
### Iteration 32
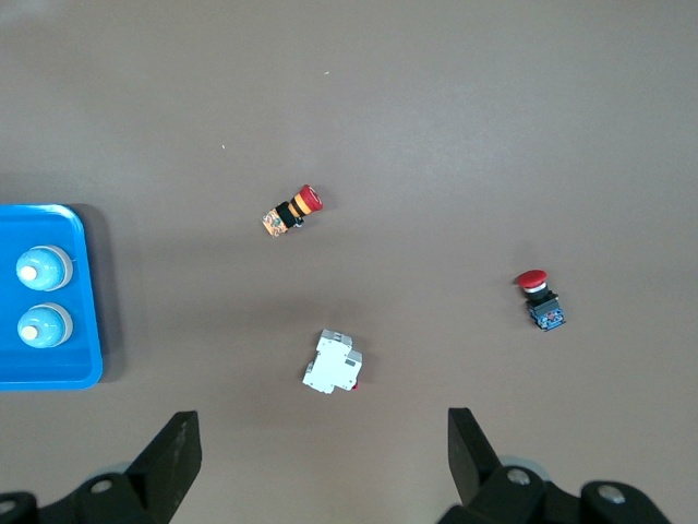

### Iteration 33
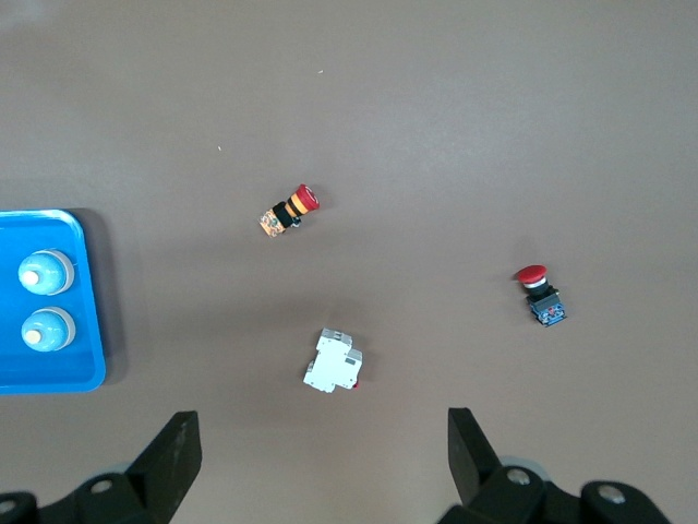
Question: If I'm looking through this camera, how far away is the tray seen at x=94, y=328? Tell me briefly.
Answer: Approximately 58.8 centimetres.

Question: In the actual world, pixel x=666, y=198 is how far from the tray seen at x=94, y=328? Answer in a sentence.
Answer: The distance is about 79.9 centimetres.

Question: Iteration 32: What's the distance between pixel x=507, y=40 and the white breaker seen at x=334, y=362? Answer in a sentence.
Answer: It's about 47.4 centimetres.

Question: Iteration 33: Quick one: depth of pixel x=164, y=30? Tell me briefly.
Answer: Approximately 54.0 centimetres.

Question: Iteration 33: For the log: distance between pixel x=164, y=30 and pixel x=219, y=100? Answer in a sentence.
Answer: I'd say 11.2 centimetres.

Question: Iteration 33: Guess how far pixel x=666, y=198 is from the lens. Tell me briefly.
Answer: 55.2 centimetres, roughly.

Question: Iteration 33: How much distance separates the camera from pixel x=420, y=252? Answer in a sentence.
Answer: Its depth is about 58.0 centimetres.

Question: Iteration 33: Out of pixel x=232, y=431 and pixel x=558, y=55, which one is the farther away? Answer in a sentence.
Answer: I'd go with pixel x=232, y=431.

